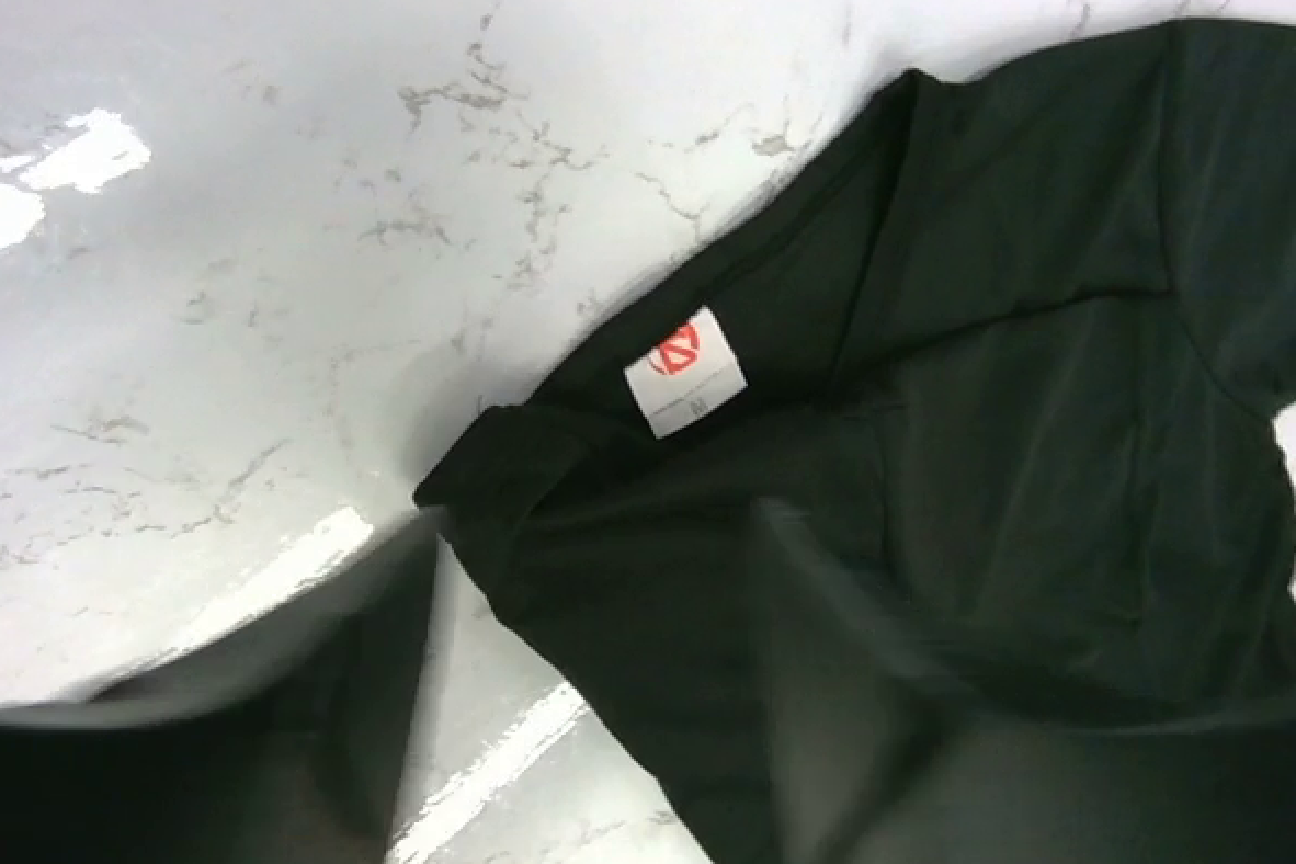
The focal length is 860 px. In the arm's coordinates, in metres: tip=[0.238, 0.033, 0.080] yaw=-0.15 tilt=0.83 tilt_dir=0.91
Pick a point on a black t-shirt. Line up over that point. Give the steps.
Black t-shirt: pixel (996, 343)
Going straight down, the gripper lands at: (469, 455)
Error right in the image: about 0.183 m
Error up in the image: about 0.019 m
Image right, in the arm's axes = (cos(yaw), sin(yaw)) = (cos(-0.15), sin(-0.15)) = (0.989, -0.149)
Image up, in the arm's axes = (-sin(yaw), cos(yaw)) = (0.149, 0.989)
Move = error right * image right + error up * image up = 0.183 * (0.989, -0.149) + 0.019 * (0.149, 0.989) = (0.184, -0.008) m
New position = tip + move = (0.238, 0.033) + (0.184, -0.008) = (0.422, 0.025) m
Distance to move = sqrt(0.184^2 + (-0.008)^2) = 0.184 m
Lined up before the move (within 0.02 m)? 0.184 >= 0.02, so no
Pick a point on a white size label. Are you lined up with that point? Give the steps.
White size label: pixel (689, 373)
Going straight down, the gripper lands at: (469, 455)
Error right in the image: about 0.063 m
Error up in the image: about 0.016 m
Image right, in the arm's axes = (cos(yaw), sin(yaw)) = (cos(-0.15), sin(-0.15)) = (0.989, -0.149)
Image up, in the arm's axes = (-sin(yaw), cos(yaw)) = (0.149, 0.989)
Move = error right * image right + error up * image up = 0.063 * (0.989, -0.149) + 0.016 * (0.149, 0.989) = (0.065, 0.006) m
New position = tip + move = (0.238, 0.033) + (0.065, 0.006) = (0.303, 0.039) m
Distance to move = sqrt(0.065^2 + 0.006^2) = 0.065 m
Lined up (within 0.02 m)? 0.065 >= 0.02, so no
